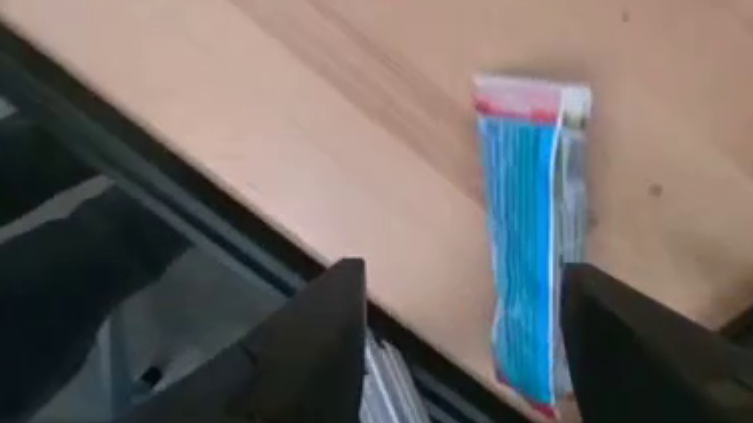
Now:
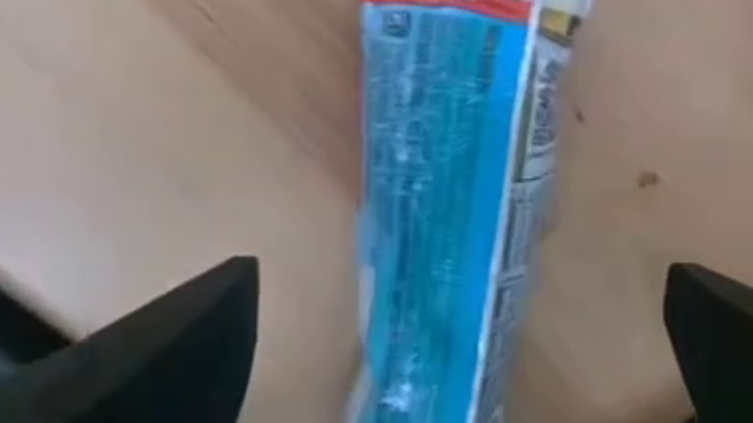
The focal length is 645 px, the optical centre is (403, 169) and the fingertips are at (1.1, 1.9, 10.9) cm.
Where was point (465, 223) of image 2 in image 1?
[535, 223]
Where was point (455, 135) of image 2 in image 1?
[525, 179]
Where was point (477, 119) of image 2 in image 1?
[534, 171]
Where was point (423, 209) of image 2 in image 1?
[515, 216]
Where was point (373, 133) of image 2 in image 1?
[488, 178]
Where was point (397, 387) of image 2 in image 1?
[514, 307]
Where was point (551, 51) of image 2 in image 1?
[572, 134]
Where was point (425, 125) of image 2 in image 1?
[511, 175]
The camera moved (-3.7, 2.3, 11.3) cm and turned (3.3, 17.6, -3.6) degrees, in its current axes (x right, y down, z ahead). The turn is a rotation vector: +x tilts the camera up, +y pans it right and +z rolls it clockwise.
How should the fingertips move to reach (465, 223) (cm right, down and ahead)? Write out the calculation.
Same point in image 1: (535, 223)
Lens distortion: small
Corrected for the turn = (535, 223) rotated by (-3.3, -17.6, 3.6) degrees = (330, 262)
Shift in x = 330 - 465 = -135 px
Pixels from centre = 330 - 403 = -73 px
Depth = (focal length * move right - pixels from centre * move ahead) / shift = (645 * (-3.7) - (-73) * 11.3) / (-135) = (-2386.5 - (-824.9)) / (-135) = -1561.6 / (-135) = 11.6 cm
Right of the camera = (x - centre x) * depth / focal length = (465 - 403) * 11.6 / 645 = 1.1 cm
Down from the camera = (y - centre y) * depth / focal length = (223 - 169) * 11.6 / 645 = 1.0 cm
From the fingertips = (right, down, depth) - fingertips = (1.1, 1.0, 11.6) - (1.1, 1.9, 10.9) = (0.0, -0.9, 0.7) cm
Between the fingers? maybe
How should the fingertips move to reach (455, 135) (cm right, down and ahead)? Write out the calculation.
Same point in image 1: (525, 179)
Lens distortion: small
Corrected for the turn = (525, 179) rotated by (-3.3, -17.6, 3.6) degrees = (323, 218)
Shift in x = 323 - 455 = -132 px
Pixels from centre = 323 - 403 = -80 px
Depth = (focal length * move right - pixels from centre * move ahead) / shift = (645 * (-3.7) - (-80) * 11.3) / (-132) = (-2386.5 - (-904)) / (-132) = -1482.5 / (-132) = 11.2 cm
Right of the camera = (x - centre x) * depth / focal length = (455 - 403) * 11.2 / 645 = 0.9 cm
Down from the camera = (y - centre y) * depth / focal length = (135 - 169) * 11.2 / 645 = -0.6 cm
From the fingertips = (right, down, depth) - fingertips = (0.9, -0.6, 11.2) - (1.1, 1.9, 10.9) = (-0.2, -2.5, 0.3) cm
Between the fingers? no
